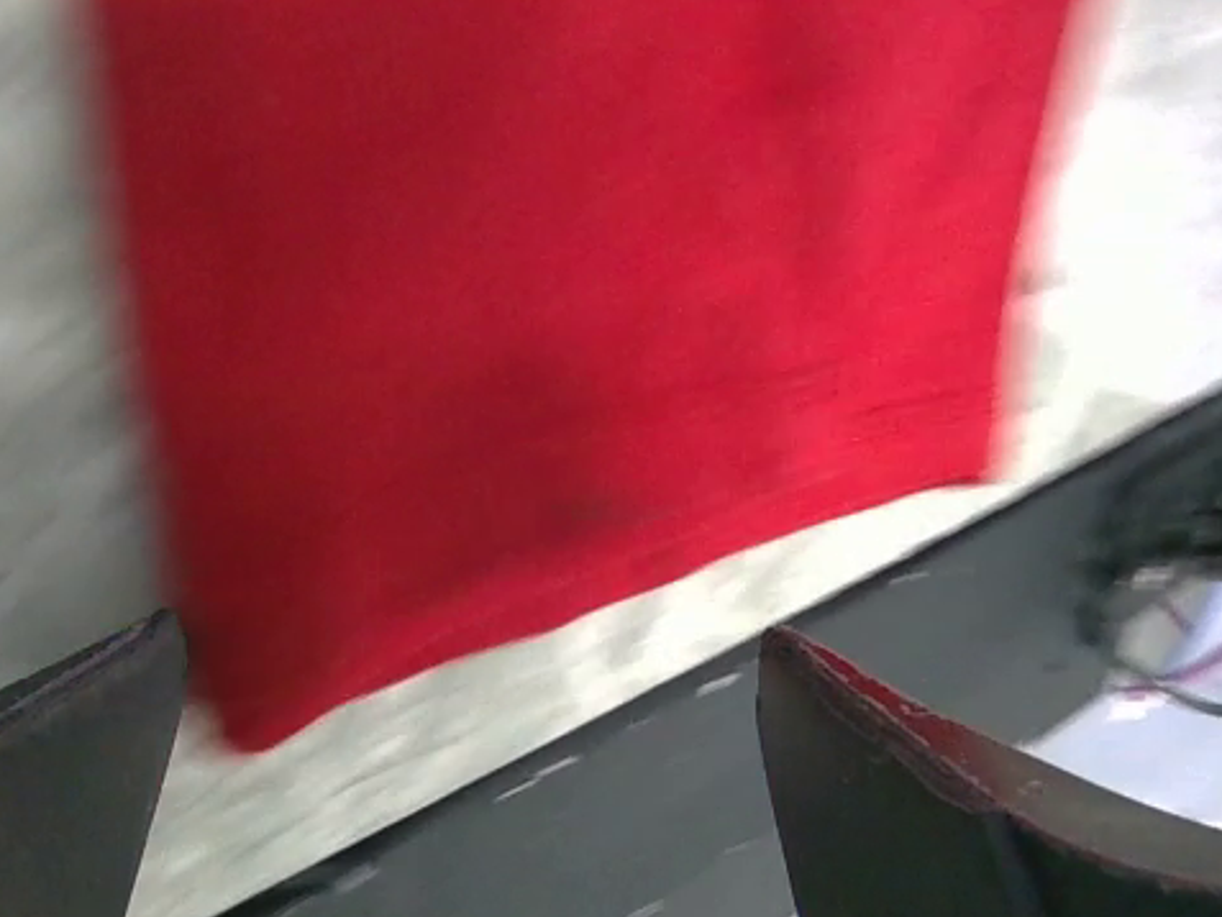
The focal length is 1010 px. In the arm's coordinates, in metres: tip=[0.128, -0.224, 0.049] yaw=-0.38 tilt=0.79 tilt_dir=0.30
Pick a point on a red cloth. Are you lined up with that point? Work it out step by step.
Red cloth: at (570, 239)
Going straight down, the gripper lands at: (357, 568)
Offset right in the picture ≈ 0.044 m
Offset up in the picture ≈ 0.052 m
Picture right, in the arm's axes = (cos(yaw), sin(yaw)) = (cos(-0.38), sin(-0.38)) = (0.929, -0.371)
Picture up, in the arm's axes = (-sin(yaw), cos(yaw)) = (0.371, 0.929)
Move = offset right · picture right + offset up · picture up = 0.044 · (0.929, -0.371) + 0.052 · (0.371, 0.929) = (0.060, 0.032) m
Target = tip + move = (0.128, -0.224) + (0.060, 0.032) = (0.188, -0.192) m
Distance to move = √(0.060² + 0.032²) = 0.068 m
Lined up (within 0.02 m)? 0.068 ≥ 0.02, so no
